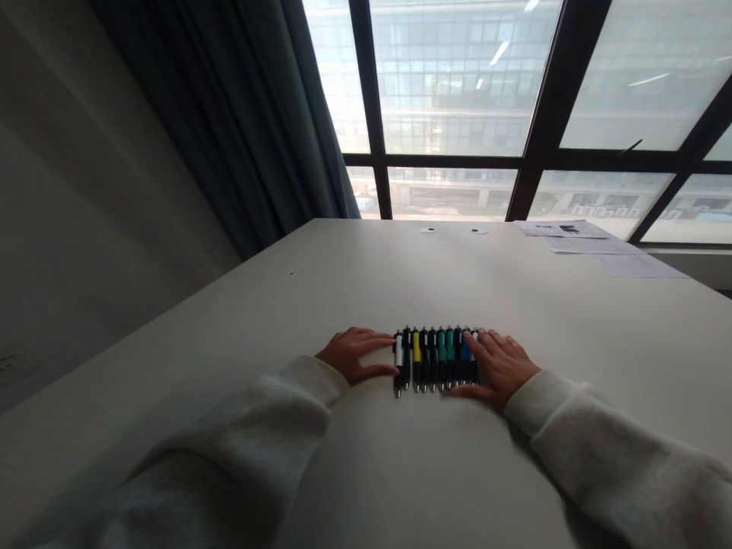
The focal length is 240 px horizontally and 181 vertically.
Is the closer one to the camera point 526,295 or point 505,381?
point 505,381

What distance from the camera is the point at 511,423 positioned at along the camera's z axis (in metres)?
0.256

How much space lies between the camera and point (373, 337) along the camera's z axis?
38.5 cm

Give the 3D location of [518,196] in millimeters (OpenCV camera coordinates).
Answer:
(868, -602, 1187)

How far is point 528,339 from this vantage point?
357mm

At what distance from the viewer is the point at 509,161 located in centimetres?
110.6

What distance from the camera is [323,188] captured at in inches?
50.68

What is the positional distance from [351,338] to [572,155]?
1.584 metres

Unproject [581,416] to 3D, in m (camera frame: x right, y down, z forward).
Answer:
(0.217, 0.196, 0.194)

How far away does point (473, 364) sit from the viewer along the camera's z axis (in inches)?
13.33

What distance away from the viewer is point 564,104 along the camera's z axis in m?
0.872

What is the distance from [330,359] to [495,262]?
535 mm

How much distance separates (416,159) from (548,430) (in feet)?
4.641

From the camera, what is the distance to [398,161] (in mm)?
1246

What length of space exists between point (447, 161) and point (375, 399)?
137.3 centimetres

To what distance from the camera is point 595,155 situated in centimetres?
99.4

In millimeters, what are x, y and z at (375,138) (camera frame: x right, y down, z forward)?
(61, -910, 1229)

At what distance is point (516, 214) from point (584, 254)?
789 millimetres

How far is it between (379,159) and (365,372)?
134.3cm
